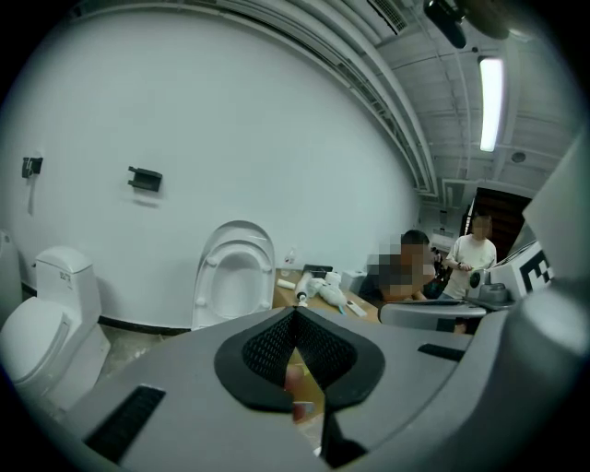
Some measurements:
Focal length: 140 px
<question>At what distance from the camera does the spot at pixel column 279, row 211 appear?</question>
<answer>95.4 cm</answer>
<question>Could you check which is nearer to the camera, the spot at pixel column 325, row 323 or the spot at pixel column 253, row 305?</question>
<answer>The spot at pixel column 325, row 323</answer>
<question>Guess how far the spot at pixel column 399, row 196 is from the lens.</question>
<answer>196.4 cm</answer>
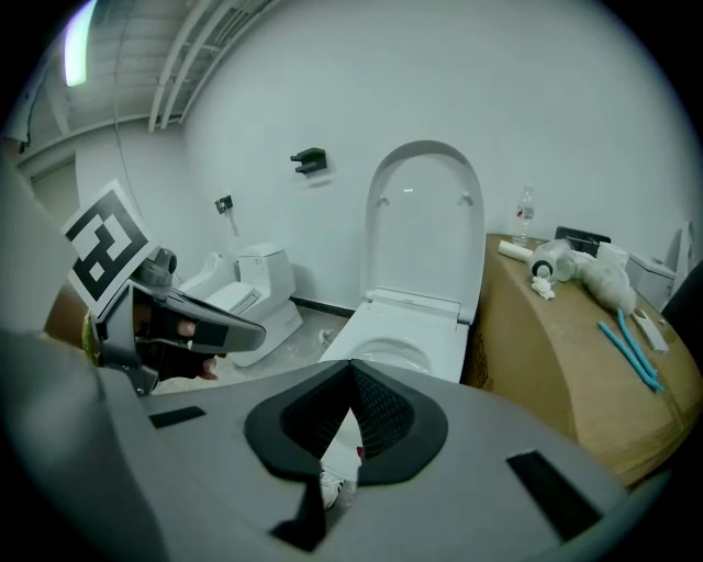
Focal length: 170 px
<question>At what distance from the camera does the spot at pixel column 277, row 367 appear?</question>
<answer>90.1 cm</answer>
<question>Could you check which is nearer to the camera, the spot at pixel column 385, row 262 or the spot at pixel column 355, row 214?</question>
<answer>The spot at pixel column 385, row 262</answer>
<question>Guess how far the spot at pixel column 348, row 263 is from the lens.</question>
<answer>100.0 cm</answer>
